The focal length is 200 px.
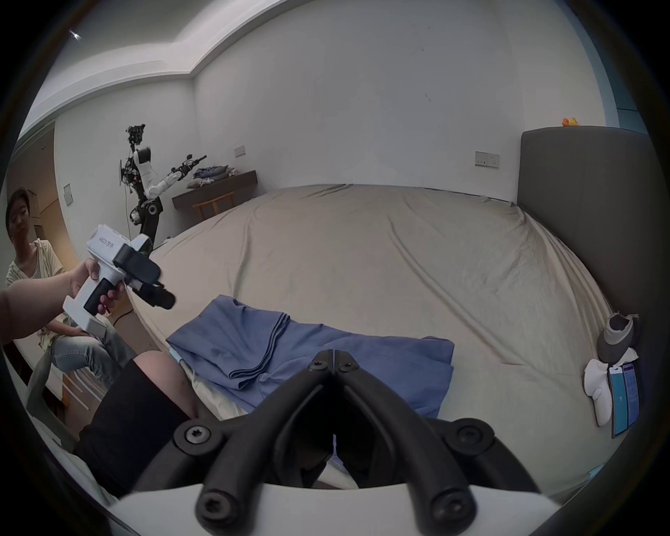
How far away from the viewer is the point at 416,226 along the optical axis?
641 millimetres

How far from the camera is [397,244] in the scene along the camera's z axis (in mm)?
538

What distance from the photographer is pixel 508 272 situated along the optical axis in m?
0.36

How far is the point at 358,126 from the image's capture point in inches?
45.63

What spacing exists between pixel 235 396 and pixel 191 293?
14.47 inches

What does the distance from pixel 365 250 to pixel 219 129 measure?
2.30 m

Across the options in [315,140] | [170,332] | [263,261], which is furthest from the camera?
[315,140]

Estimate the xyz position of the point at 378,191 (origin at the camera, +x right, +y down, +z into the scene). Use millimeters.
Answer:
(273, -480, 1157)

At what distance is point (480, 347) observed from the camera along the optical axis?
0.776 feet

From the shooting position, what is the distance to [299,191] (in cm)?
141.0

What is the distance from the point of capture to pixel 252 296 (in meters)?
0.42

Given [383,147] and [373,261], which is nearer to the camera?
[373,261]

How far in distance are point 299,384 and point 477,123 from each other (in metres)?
1.51

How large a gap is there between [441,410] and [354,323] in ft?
0.63

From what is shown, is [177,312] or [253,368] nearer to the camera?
[253,368]

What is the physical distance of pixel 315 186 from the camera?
1.48m

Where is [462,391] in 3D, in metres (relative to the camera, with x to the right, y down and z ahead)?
(0.166, 0.160, 0.191)

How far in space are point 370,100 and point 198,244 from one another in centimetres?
137.1

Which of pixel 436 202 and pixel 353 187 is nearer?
pixel 436 202

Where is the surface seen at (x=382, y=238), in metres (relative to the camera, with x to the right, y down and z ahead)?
(0.142, -0.089, 0.581)

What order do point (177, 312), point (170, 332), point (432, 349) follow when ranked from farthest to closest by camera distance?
point (177, 312)
point (170, 332)
point (432, 349)

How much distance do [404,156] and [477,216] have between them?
2.349ft

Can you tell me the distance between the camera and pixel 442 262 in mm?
442
